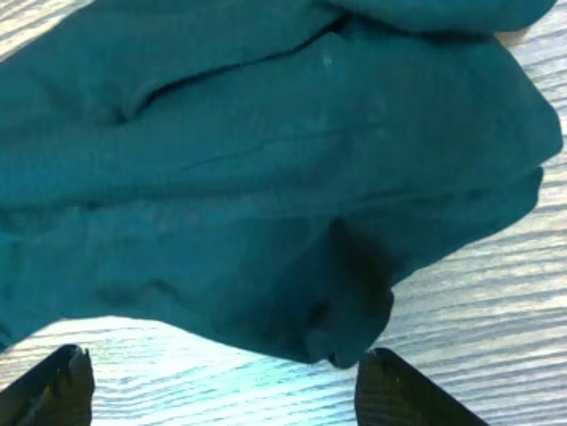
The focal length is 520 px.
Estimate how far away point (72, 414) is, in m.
0.086
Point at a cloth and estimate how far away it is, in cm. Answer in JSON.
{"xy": [270, 126], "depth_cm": 19.7}
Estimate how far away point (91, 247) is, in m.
0.222
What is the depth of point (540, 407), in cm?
20.2
